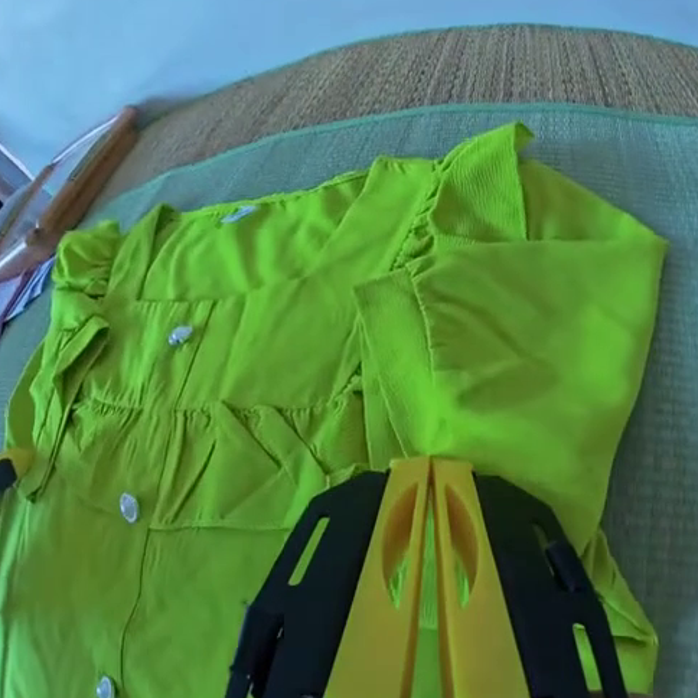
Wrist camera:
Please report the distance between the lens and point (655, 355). Approximately 8.8 in.
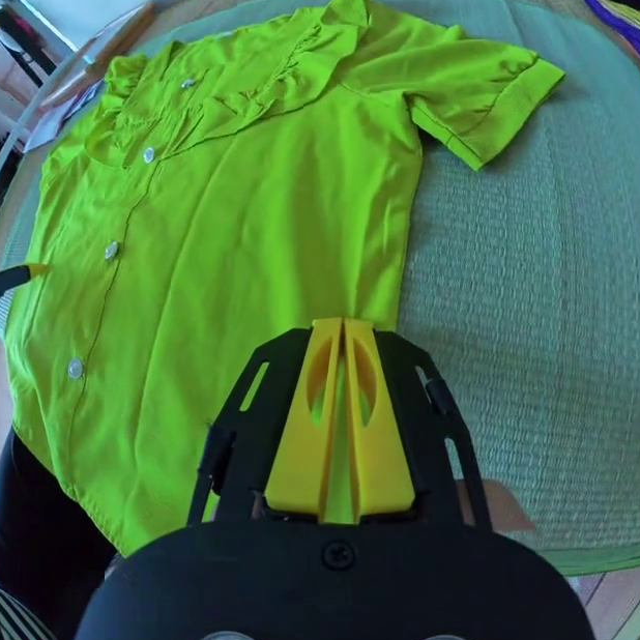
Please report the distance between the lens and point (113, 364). Approximately 12.2 in.
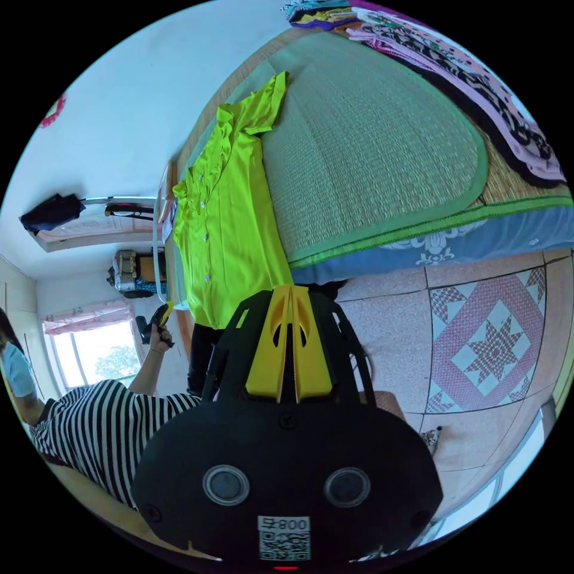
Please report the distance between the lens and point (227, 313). Approximately 21.1 in.
